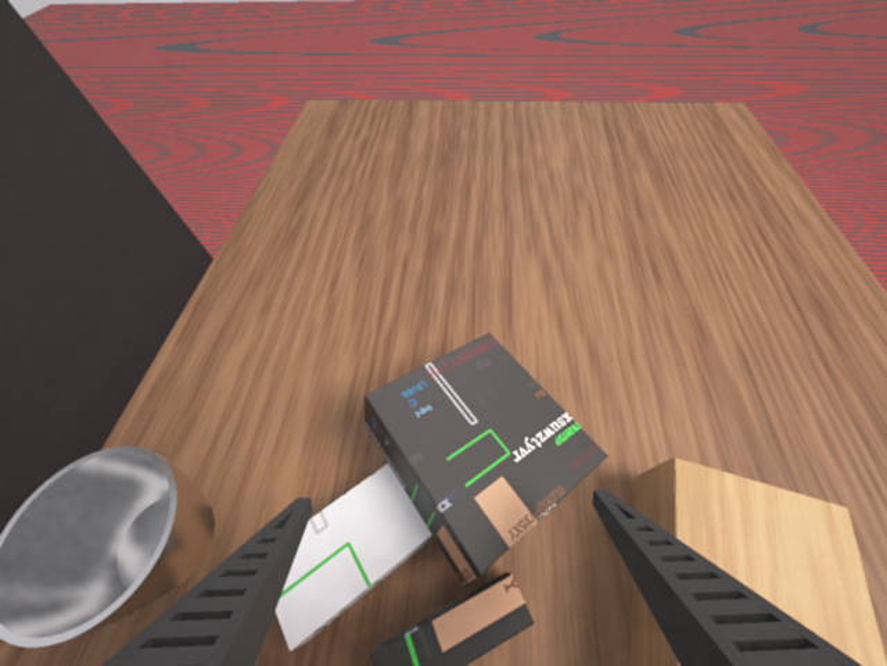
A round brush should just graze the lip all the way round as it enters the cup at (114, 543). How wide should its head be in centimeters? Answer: 6
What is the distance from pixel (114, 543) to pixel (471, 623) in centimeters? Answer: 18
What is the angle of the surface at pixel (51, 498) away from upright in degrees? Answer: 6
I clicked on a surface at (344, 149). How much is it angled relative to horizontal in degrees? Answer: 0
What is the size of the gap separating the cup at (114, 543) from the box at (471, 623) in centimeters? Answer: 9
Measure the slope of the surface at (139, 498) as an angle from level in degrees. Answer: 72
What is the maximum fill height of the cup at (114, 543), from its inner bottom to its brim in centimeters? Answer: 5
